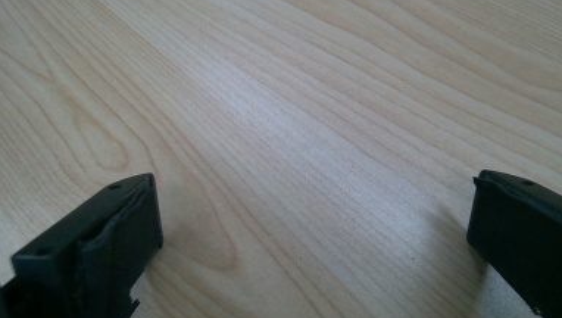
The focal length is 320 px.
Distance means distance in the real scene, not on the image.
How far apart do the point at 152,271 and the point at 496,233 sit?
3.63 inches

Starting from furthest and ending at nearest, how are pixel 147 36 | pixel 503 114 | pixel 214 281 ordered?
pixel 147 36, pixel 503 114, pixel 214 281

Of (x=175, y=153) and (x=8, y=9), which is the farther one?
(x=8, y=9)

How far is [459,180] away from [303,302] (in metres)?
0.064

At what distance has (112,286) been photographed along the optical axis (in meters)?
0.064

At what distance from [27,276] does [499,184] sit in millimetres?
95

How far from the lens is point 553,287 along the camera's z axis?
6.1cm

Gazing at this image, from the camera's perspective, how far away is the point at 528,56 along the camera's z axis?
0.423 feet

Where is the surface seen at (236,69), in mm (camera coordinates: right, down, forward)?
(-18, -35, 127)

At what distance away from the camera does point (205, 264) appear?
95 mm

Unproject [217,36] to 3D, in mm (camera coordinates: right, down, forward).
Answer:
(-27, -52, 136)

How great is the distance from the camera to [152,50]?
0.435ft

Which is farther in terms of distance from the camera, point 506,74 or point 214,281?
point 506,74

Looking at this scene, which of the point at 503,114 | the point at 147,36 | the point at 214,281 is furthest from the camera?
the point at 147,36

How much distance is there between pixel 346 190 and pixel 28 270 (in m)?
0.081

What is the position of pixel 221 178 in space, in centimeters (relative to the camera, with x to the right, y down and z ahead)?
(-2.0, 0.7, 10.7)

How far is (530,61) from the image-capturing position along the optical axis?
0.128 meters

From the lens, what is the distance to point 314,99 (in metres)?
0.120

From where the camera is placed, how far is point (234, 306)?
9.0 cm

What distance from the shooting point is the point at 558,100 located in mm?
118

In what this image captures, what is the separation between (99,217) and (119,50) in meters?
0.095

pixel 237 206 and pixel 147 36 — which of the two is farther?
pixel 147 36

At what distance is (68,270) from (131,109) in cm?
7.8
